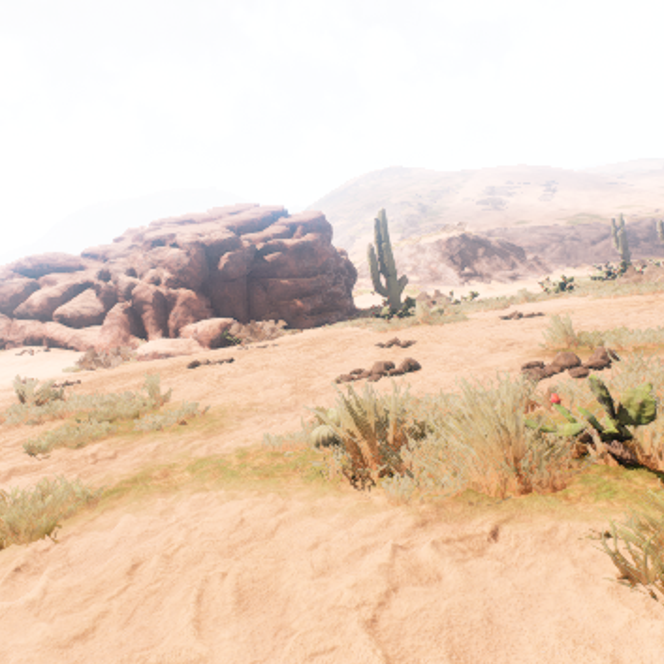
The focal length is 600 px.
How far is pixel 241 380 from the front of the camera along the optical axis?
6.74 metres

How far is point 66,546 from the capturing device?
7.63 feet

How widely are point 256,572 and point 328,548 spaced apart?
242mm

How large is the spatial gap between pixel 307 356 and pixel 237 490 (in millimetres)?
5728

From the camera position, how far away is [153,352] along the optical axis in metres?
12.8

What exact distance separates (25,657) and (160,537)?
81cm

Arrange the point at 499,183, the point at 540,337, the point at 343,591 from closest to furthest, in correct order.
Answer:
the point at 343,591
the point at 540,337
the point at 499,183

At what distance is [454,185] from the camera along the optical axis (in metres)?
75.3

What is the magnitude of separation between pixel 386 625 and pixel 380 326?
9890 millimetres

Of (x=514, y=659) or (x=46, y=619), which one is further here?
(x=46, y=619)

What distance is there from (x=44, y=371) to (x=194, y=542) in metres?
12.3

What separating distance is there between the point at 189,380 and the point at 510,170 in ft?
261

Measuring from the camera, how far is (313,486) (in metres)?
2.70

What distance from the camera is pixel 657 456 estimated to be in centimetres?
245

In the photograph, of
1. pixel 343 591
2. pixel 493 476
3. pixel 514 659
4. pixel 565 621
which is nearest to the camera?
pixel 514 659

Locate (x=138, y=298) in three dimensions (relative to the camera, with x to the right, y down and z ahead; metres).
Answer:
(-5.36, -0.95, 15.94)

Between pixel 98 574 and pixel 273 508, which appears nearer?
pixel 98 574

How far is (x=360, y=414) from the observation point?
2.64 m

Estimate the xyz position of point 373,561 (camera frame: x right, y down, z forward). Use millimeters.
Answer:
(105, 658, 1859)

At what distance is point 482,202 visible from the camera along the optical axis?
69099mm

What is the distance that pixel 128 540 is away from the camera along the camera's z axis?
91.6 inches

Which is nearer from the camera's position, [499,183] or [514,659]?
[514,659]

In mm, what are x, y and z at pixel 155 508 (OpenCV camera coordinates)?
(-789, 766, 2655)
